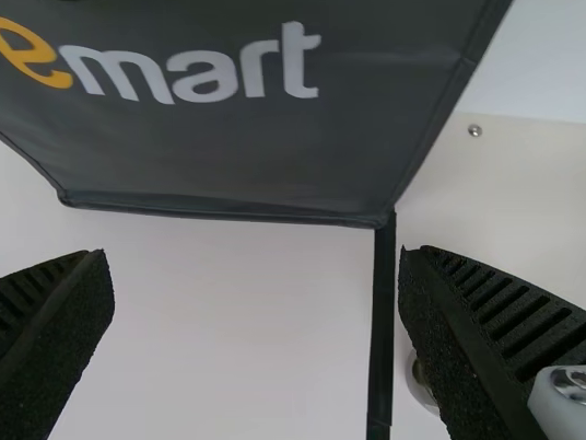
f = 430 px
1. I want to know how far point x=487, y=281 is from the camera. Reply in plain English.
The distance between the lens and point x=487, y=281 is 9.6 centimetres.
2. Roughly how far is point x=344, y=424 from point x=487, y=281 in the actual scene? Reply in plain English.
The distance separating point x=344, y=424 and point x=487, y=281 is roughly 27.2 centimetres.
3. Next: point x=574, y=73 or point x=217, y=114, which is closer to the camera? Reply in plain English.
Of point x=574, y=73 and point x=217, y=114, nearest the camera position is point x=217, y=114.
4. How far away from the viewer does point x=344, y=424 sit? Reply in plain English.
Relative to the camera, point x=344, y=424 sits at a depth of 32.7 centimetres.
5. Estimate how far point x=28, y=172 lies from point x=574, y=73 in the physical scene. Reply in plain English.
The distance from point x=574, y=73 to point x=28, y=172 is 49.7 centimetres.
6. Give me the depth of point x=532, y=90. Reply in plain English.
The distance from the camera to point x=532, y=90 is 39.5 centimetres.
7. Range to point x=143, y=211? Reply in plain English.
Point x=143, y=211 has a depth from the camera of 37.8 centimetres.
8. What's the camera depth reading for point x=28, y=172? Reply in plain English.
From the lens, point x=28, y=172 is about 39.8 centimetres away.
